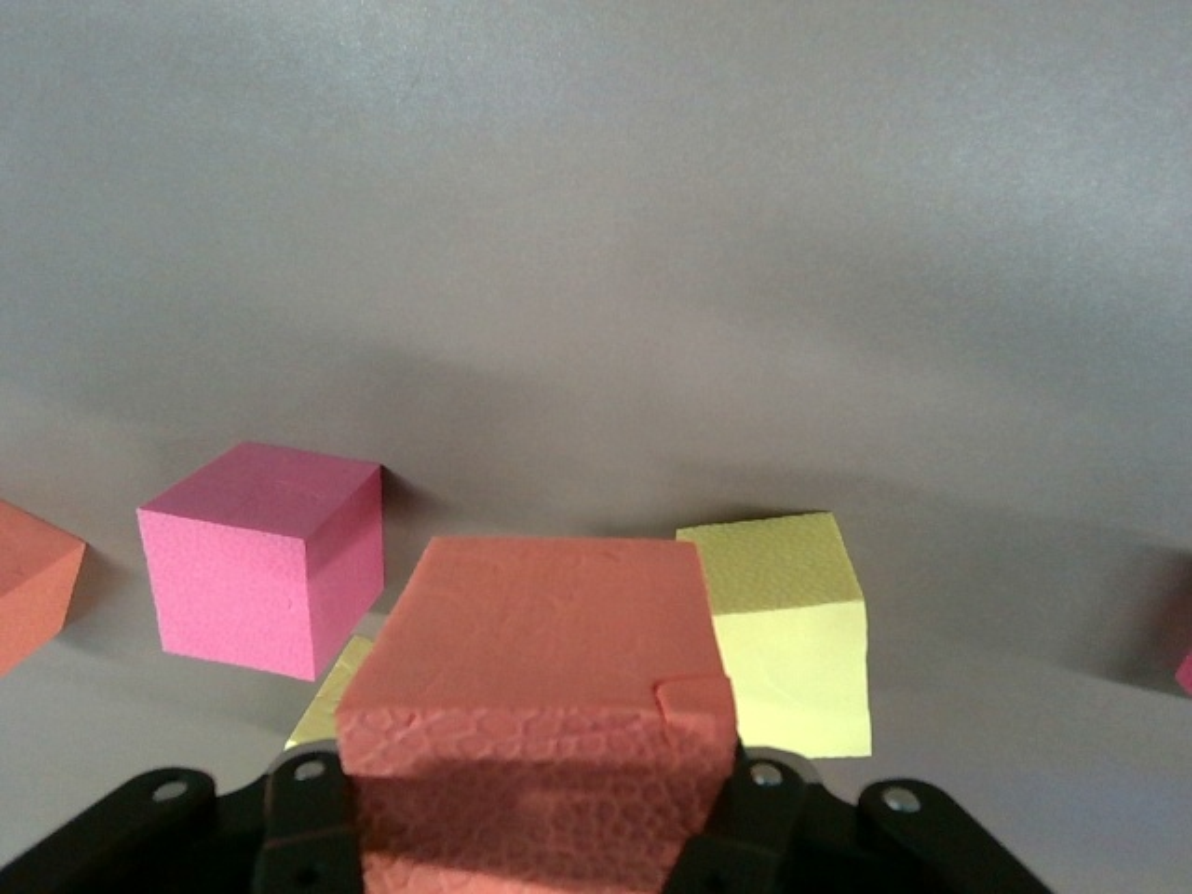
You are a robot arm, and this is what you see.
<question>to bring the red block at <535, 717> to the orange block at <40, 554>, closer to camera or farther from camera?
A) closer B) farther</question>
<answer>B) farther</answer>
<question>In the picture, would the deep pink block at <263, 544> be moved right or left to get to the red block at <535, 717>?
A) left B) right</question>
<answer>B) right</answer>
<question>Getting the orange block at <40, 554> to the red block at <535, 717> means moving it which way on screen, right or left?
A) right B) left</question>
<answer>A) right</answer>
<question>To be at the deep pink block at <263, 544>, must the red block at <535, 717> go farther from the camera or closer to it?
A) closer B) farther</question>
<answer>B) farther</answer>
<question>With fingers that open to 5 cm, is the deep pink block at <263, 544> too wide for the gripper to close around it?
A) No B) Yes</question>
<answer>B) Yes</answer>
